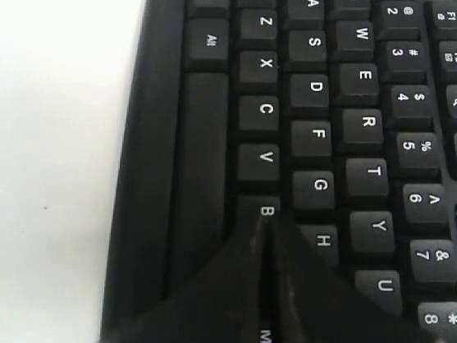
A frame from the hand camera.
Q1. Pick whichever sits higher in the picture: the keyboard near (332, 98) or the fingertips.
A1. the keyboard near (332, 98)

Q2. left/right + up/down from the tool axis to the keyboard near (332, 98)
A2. 2.6 cm to the right, then 3.9 cm up

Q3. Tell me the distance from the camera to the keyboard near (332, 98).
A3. about 15.2 cm

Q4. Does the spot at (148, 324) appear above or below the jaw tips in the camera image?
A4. below

